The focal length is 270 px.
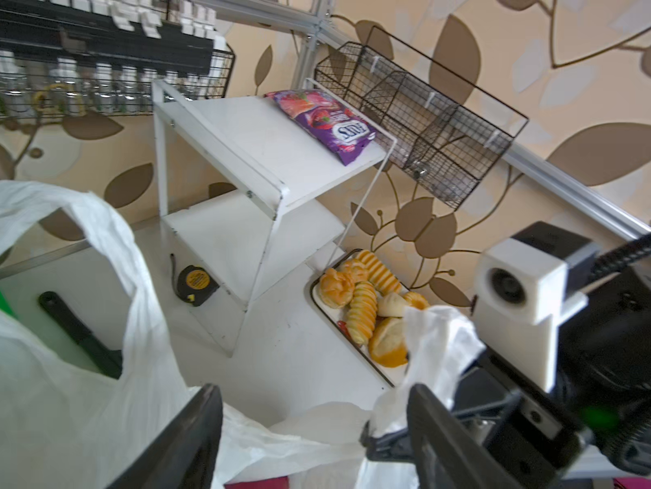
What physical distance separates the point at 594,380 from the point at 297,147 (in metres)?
0.354

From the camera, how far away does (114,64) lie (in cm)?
27.4

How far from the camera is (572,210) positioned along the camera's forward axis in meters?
0.519

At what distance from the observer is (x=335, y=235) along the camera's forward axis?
0.559 meters

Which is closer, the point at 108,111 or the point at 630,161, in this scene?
the point at 108,111

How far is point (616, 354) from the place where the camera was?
0.599 ft

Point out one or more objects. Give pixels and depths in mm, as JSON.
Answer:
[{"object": "tape measure", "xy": [197, 283], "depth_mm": 515}]

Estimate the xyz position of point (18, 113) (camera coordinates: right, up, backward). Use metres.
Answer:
(-0.283, 0.113, -0.241)

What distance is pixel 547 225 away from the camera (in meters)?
0.153

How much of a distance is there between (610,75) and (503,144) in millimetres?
154

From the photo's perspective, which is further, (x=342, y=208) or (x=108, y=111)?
(x=342, y=208)

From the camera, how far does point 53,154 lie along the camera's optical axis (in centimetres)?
41.3

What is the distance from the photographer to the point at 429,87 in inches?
21.88

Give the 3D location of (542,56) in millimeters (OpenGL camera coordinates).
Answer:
(364, 294, -468)

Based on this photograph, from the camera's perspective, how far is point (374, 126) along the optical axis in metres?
0.470

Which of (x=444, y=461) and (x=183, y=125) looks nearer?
(x=444, y=461)

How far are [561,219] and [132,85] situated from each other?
0.716 metres

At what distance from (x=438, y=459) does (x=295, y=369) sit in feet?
1.584
